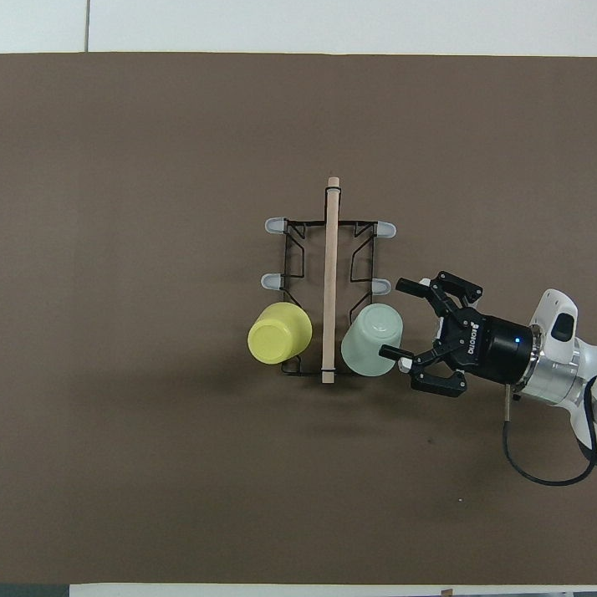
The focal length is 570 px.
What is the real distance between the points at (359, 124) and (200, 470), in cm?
57.2
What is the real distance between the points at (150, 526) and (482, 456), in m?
0.49
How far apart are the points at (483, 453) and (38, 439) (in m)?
0.65
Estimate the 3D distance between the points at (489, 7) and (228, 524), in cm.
88.8
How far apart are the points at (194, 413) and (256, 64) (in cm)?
54.3
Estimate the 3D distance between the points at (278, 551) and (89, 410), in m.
0.34
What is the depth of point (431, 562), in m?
0.81
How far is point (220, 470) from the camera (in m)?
0.83
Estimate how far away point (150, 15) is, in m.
0.91
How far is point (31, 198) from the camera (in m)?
0.88
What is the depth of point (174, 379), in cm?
84.6
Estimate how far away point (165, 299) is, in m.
0.86
